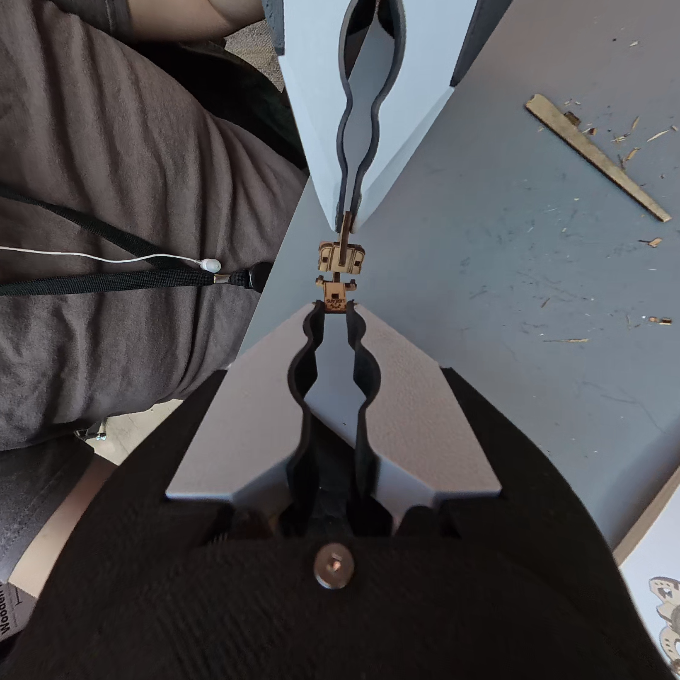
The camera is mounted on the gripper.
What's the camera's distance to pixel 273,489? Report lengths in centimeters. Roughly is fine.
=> around 7 centimeters
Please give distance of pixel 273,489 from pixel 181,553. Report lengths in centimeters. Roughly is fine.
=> around 2 centimeters
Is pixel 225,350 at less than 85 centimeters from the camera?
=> yes
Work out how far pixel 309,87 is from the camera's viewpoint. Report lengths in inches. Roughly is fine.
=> around 4 inches
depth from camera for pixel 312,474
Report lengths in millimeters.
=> around 225 millimeters
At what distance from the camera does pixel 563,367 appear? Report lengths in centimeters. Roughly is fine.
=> around 17 centimeters
